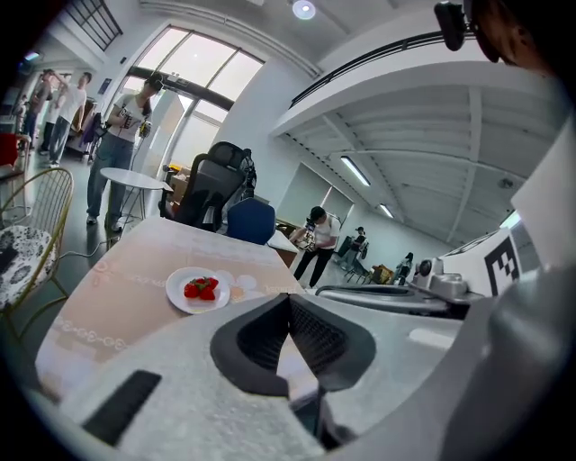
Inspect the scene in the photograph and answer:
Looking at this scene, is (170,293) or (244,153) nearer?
(170,293)

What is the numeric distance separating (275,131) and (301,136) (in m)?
0.680

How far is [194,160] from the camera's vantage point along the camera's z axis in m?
0.724

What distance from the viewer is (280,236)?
1.827m

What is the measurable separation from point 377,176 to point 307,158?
2.128m

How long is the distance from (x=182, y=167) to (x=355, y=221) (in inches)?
233.16

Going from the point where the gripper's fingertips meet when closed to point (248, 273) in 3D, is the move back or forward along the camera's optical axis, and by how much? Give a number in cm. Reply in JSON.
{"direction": "forward", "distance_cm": 33.5}

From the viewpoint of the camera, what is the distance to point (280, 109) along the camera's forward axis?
118.85 inches

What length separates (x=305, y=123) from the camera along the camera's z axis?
8.242 feet

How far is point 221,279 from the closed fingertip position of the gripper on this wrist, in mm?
328

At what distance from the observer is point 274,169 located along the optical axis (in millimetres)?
3665

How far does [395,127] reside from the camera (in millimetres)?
1411

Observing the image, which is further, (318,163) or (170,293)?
(318,163)

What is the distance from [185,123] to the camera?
2.484 m

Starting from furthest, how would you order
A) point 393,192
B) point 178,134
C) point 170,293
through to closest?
point 393,192 → point 178,134 → point 170,293

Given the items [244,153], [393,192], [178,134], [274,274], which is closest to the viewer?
[274,274]

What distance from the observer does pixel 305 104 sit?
181.3 cm

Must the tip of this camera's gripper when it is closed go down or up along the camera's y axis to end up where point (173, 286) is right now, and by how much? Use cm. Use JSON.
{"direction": "down", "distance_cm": 8.3}

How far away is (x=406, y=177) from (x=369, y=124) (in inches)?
63.50

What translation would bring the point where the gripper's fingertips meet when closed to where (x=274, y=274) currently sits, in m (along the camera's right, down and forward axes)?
(-0.062, 0.131, 0.409)

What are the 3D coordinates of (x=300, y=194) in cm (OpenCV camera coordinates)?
(37.3, -109.2, 433.1)

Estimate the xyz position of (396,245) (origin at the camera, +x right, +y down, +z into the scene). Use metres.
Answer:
(3.873, 0.643, 4.118)

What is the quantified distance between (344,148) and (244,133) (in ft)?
8.091

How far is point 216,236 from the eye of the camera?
1.860 ft

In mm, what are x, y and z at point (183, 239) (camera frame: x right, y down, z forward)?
(-382, 42, 419)

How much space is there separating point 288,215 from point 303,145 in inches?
87.60

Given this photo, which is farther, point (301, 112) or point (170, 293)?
point (301, 112)
